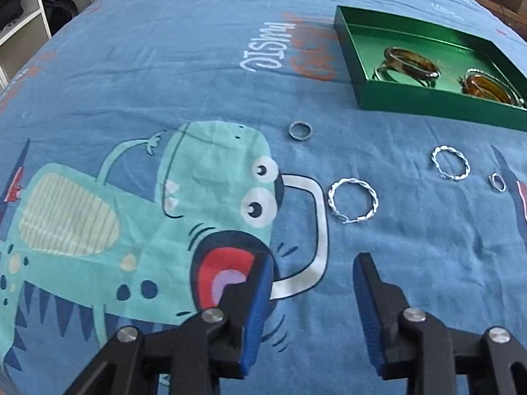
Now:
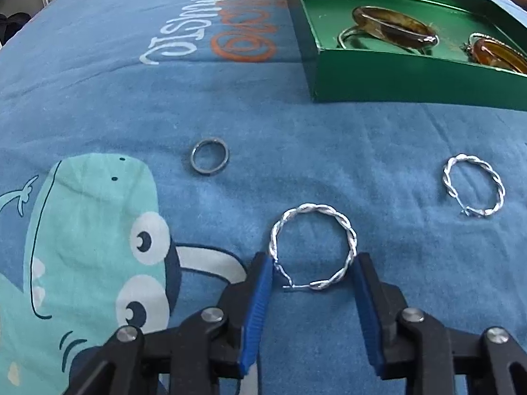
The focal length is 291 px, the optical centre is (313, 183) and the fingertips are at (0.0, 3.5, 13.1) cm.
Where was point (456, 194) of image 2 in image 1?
[438, 166]
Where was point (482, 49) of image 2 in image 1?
[471, 83]
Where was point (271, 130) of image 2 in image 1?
[334, 121]
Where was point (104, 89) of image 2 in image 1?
[214, 81]
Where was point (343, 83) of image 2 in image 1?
[377, 100]
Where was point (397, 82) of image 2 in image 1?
[409, 103]
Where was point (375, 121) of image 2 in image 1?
[394, 123]
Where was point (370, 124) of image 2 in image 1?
[391, 124]
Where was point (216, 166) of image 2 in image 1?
[304, 136]
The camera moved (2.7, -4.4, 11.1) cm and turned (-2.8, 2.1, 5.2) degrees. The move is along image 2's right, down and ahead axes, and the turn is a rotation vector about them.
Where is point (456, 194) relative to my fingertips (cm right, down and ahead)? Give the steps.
Match in image 1: (438, 166)
Lens distortion: too large to triangulate
Depth by eye ≈ 13.9 cm
Right of the camera ≈ 7.5 cm
Down from the camera ≈ 0.6 cm
Offset = (right, down, depth) − fingertips = (7.5, 0.6, 13.9) − (0.0, 3.5, 13.1) = (7.5, -2.9, 0.8) cm
Would the fingertips close on that exact spot? no
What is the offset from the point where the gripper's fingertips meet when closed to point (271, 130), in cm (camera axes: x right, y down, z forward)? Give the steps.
Match in image 1: (334, 121)
Lens distortion: small
With the camera's turn undone = (334, 121) rotated by (2.8, -2.1, -5.2) degrees = (317, 105)
Shift in x = 317 − 271 = 46 px
Pixels from centre = 317 − 313 = 4 px
Depth = (focal length × move right − pixels from centre × move ahead) ÷ shift = (291 × 2.7 − 4 × 11.1) ÷ 46 = (785.7 − 44.4) ÷ 46 = 741.3 ÷ 46 = 16.1 cm
Right of the camera = (x − centre x) × depth ÷ focal length = (271 − 313) × 16.1 ÷ 291 = -2.3 cm
Down from the camera = (y − centre y) × depth ÷ focal length = (130 − 183) × 16.1 ÷ 291 = -2.9 cm
Offset = (right, down, depth) − fingertips = (-2.3, -2.9, 16.1) − (0.0, 3.5, 13.1) = (-2.3, -6.4, 3.0) cm
Would the fingertips close on that exact spot? no
